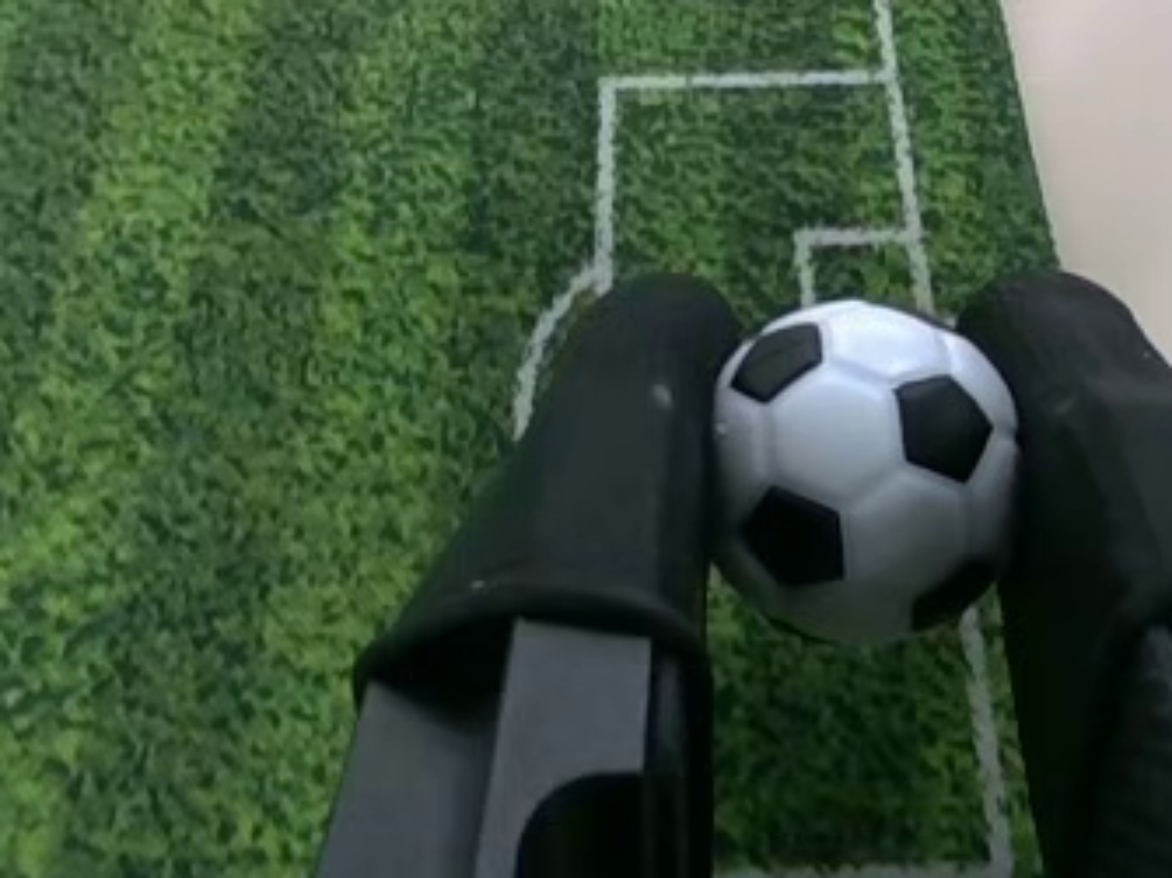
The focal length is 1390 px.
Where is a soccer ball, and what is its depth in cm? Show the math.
Location: (862, 470)
Opposite edges: (865, 302), (865, 641)
Apparent size = 641 - 302 = 339 px
Physical size ~ 2.1 cm
Depth = focal length * physical size / apparent size = 1390 * 2.1 / 339 = 8.6 cm
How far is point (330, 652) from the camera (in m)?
0.12
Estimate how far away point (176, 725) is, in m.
0.11
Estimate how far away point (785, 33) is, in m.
0.15
